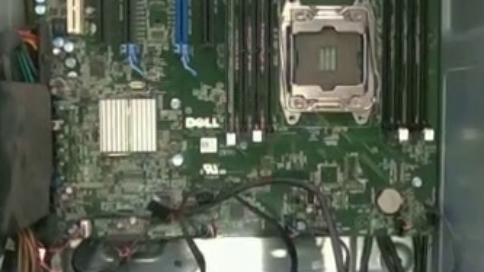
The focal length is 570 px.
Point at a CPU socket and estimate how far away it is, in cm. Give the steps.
Location: (329, 73)
Edges: (329, 6), (329, 111)
Apparent size = 111 - 6 = 105 px
True size ≈ 8.4 cm
Depth = focal length × true size / apparent size = 570 × 8.4 / 105 = 45.6 cm
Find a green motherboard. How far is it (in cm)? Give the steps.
Location: (180, 58)
Edges: (46, 47), (437, 42)
Apparent size = √((437 - 46)² + (47 - 42)²) = 391 px
True size ≈ 31.6 cm
Depth = focal length × true size / apparent size = 570 × 31.6 / 391 = 46.1 cm
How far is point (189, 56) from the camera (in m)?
0.461
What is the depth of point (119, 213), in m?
0.463
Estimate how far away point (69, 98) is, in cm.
46.0
